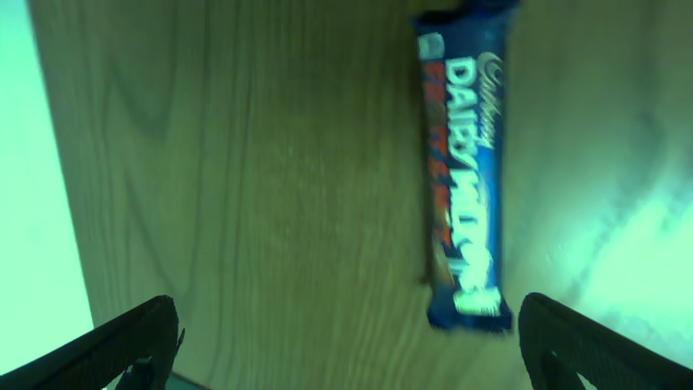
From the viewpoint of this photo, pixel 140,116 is 210 mm away.
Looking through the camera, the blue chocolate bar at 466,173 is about 137 mm away.
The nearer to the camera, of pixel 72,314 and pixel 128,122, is pixel 128,122.
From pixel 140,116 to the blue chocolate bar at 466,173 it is 189 mm.
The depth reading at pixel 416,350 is 199 mm.
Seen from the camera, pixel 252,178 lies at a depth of 197 mm.
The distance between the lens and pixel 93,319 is 312 mm.
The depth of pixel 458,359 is 191 mm.
